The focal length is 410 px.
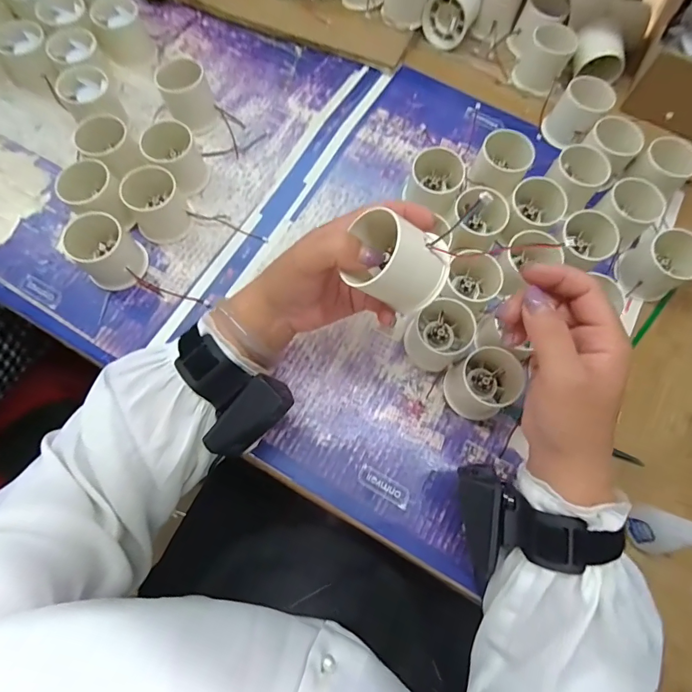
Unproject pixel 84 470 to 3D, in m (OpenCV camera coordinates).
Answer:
(-0.185, 0.088, 0.287)

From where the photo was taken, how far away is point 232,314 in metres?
0.304

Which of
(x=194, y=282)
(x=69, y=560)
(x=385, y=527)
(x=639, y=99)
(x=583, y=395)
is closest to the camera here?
(x=583, y=395)

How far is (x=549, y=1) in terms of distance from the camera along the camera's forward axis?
474mm

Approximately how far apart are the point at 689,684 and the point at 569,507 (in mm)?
216

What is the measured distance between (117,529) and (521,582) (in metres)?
0.288

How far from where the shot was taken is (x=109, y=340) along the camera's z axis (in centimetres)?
38.2

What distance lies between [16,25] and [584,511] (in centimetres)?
70.2

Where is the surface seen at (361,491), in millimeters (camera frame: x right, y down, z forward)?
(13, 124, 347)

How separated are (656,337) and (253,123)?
484mm

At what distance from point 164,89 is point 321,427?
1.231 ft

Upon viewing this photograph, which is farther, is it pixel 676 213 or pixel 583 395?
pixel 676 213

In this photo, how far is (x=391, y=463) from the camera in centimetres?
35.7

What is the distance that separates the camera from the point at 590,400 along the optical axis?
0.756 ft

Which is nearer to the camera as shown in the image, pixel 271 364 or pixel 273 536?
pixel 271 364

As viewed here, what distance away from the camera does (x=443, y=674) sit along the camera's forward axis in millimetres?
352

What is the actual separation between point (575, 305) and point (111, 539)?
1.168 ft

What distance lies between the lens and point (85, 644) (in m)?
0.200

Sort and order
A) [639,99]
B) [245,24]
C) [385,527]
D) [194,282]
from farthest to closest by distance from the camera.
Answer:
[245,24]
[639,99]
[194,282]
[385,527]

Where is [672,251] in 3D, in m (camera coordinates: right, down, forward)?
(0.325, -0.094, 0.404)

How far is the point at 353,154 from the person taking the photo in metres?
0.449

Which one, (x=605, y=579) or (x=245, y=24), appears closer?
(x=605, y=579)

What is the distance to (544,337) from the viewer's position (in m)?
0.238
